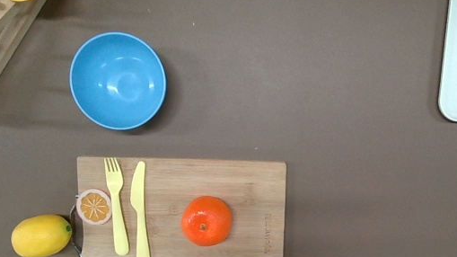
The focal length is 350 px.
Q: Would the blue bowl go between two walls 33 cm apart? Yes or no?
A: yes
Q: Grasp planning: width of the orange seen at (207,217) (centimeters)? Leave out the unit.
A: 7.4
